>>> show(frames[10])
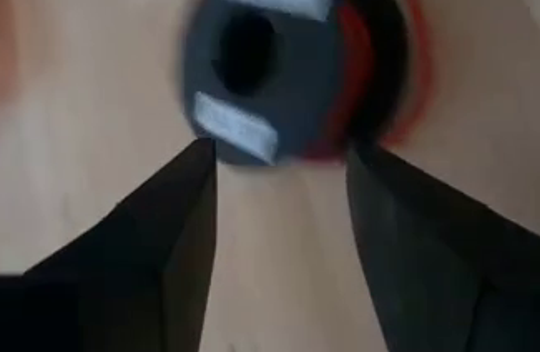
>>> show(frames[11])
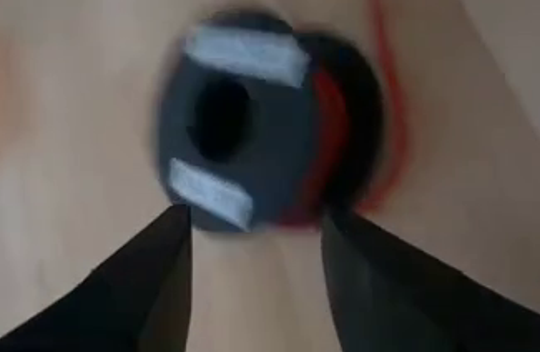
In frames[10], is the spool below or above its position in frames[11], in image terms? above
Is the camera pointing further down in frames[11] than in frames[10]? no
